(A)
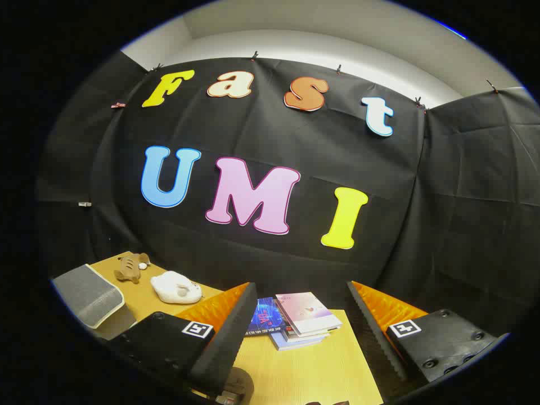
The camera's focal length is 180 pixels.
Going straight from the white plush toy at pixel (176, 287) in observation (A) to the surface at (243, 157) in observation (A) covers 25 inches.
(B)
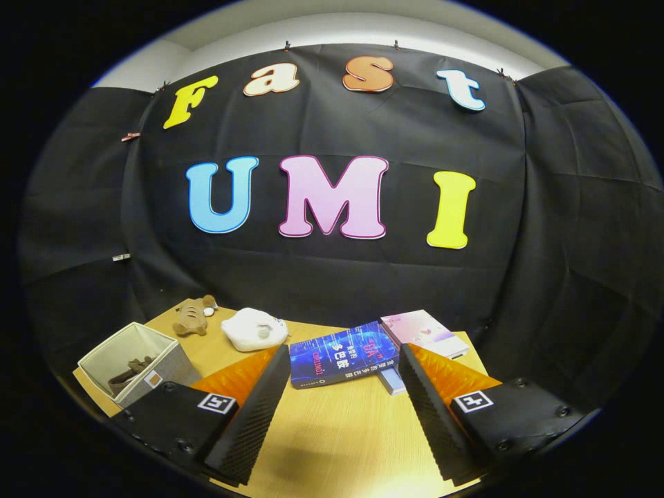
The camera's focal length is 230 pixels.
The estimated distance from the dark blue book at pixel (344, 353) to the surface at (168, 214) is 39 inches.
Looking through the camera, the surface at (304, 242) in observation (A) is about 30 inches away.
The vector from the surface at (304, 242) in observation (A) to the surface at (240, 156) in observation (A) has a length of 20 inches.
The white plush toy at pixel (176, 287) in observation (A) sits 20 inches from the camera.
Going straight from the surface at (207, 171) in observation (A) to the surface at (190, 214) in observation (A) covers 9 inches.
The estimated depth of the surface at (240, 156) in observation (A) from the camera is 30 inches.
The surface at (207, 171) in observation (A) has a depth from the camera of 31 inches.
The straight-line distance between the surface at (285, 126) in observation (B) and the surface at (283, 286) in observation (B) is 27 inches.
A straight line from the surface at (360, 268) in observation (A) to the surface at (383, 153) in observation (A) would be 26 inches long.
